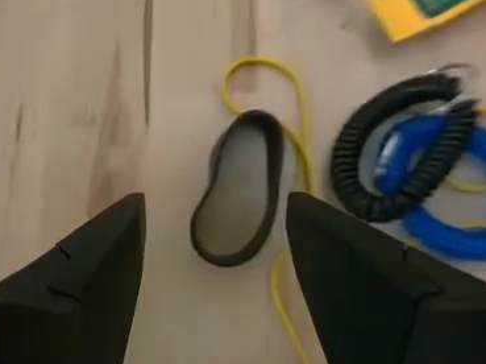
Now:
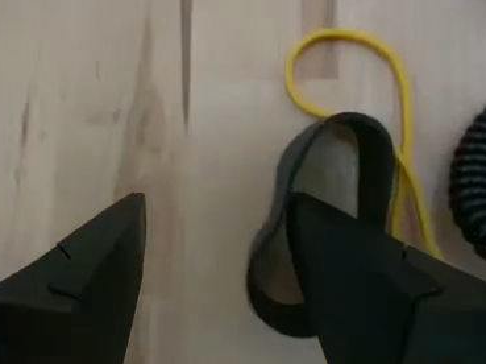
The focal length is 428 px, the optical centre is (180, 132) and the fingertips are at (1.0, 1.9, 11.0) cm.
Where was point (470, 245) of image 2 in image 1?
[342, 203]
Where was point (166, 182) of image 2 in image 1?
[131, 170]
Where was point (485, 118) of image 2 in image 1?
[353, 119]
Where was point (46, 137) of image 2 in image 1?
[37, 136]
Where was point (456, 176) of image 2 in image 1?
[334, 157]
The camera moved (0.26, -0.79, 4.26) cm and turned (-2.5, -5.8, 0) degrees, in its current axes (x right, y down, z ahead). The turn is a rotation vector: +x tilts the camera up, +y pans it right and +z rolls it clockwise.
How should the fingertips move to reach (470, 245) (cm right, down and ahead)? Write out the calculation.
Match in image 1: (342, 203)
Lens distortion: small
Corrected for the turn = (342, 203) rotated by (2.5, 5.8, 0) degrees = (392, 187)
Disparity in x = 392 - 470 = -78 px
Pixels from centre = 392 - 180 = 212 px
Depth = (focal length * move right - pixels from centre * move ahead) / disparity = (428 * 0.26 - 212 * 4.26) / (-78) = (111.28 - 903.12) / (-78) = -791.84 / (-78) = 10.2 cm
Right of the camera = (x - centre x) * depth / focal length = (470 - 180) * 10.2 / 428 = 6.9 cm
Down from the camera = (y - centre y) * depth / focal length = (245 - 132) * 10.2 / 428 = 2.7 cm
Offset = (right, down, depth) - fingertips = (6.9, 2.7, 10.2) - (1.0, 1.9, 11.0) = (5.9, 0.8, -0.8) cm
Between the fingers? no
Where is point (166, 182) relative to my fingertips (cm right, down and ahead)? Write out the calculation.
Match in image 1: (131, 170)
Lens distortion: small
Corrected for the turn = (131, 170) rotated by (2.5, 5.8, 0) degrees = (175, 151)
Disparity in y = 151 - 182 = -31 px
Pixels from centre = 151 - 132 = 19 px
Depth = (focal length * move down - pixels from centre * move ahead) / disparity = (428 * (-0.79) - 19 * 4.26) / (-31) = (-338.12 - 80.94) / (-31) = -419.06 / (-31) = 13.5 cm
Right of the camera = (x - centre x) * depth / focal length = (166 - 180) * 13.5 / 428 = -0.4 cm
Down from the camera = (y - centre y) * depth / focal length = (182 - 132) * 13.5 / 428 = 1.6 cm
Offset = (right, down, depth) - fingertips = (-0.4, 1.6, 13.5) - (1.0, 1.9, 11.0) = (-1.4, -0.3, 2.5) cm
Between the fingers? no
